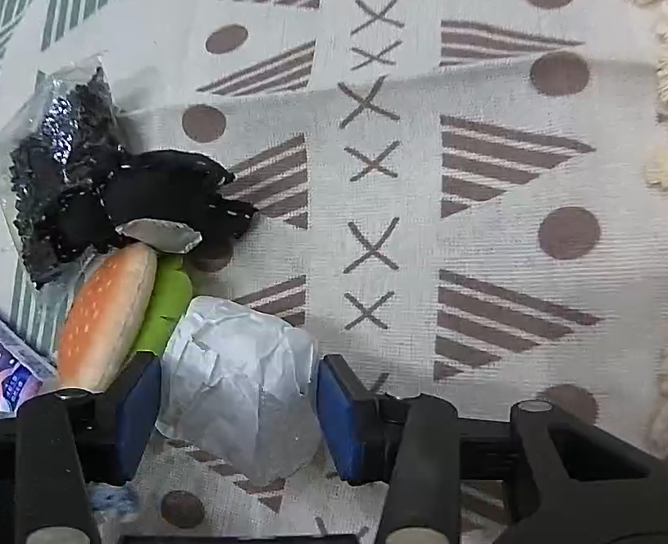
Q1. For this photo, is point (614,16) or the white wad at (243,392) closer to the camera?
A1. the white wad at (243,392)

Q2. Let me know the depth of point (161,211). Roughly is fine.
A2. 173 millimeters

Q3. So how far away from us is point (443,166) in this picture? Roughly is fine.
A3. 172 millimeters

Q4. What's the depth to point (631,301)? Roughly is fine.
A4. 141 millimeters

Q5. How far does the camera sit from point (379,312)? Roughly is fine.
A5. 176 millimeters

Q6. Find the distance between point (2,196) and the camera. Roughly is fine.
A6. 251 millimeters

